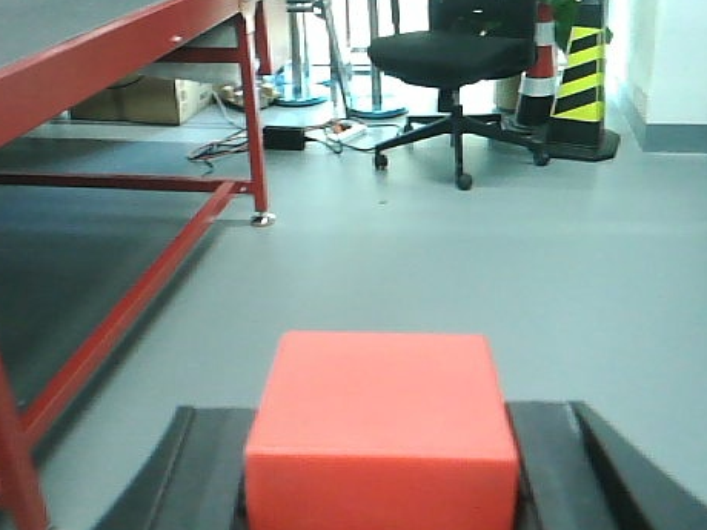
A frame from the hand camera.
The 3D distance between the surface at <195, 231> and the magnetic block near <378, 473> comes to 216.2 centimetres.
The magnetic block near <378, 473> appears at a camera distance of 8.8 centimetres.
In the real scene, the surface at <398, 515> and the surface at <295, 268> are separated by 213.4 centimetres, point to point.
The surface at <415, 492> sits 8.9 centimetres from the camera.
